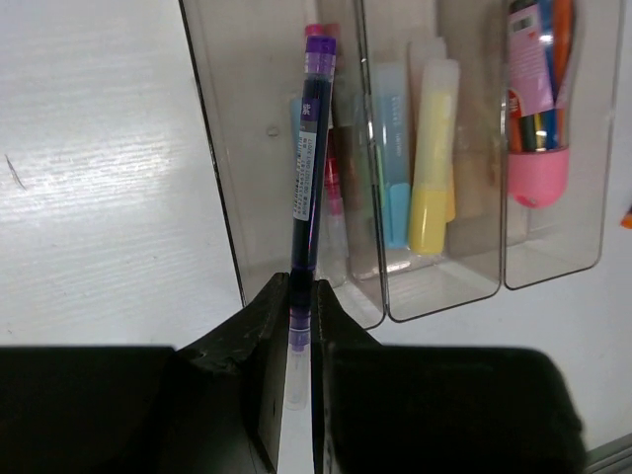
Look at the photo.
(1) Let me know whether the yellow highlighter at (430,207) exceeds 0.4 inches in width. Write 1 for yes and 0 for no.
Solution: 1
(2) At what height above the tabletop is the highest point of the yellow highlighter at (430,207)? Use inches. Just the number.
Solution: 1.5
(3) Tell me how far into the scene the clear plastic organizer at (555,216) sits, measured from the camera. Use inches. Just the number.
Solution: 12.4
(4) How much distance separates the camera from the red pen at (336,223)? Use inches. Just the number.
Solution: 10.1
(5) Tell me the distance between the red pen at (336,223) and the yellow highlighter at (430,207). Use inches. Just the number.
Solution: 2.4
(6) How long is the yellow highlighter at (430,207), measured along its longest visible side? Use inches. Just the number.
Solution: 4.6
